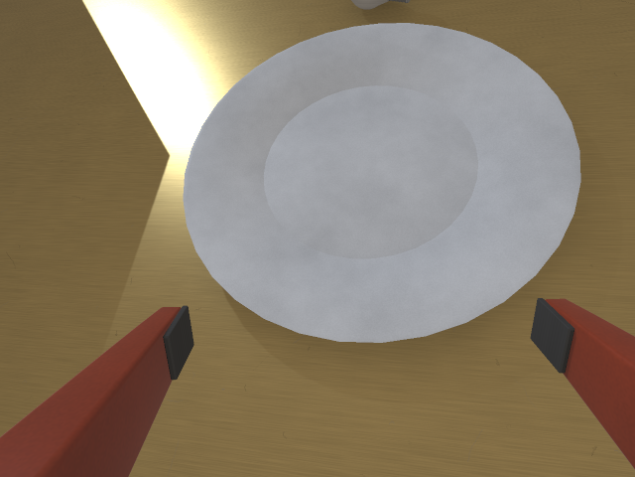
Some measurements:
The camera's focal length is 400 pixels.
Prompt: How far does the camera sit from the plate at pixel (382,182), in centimeters?
Response: 26.4 cm.

Prompt: How far does the camera sit from the spot at pixel (275,12), in centimeters?
Response: 37.8 cm.

Prompt: How far does the camera sit from the spot at pixel (228,14), in centimeters?
Response: 39.1 cm.

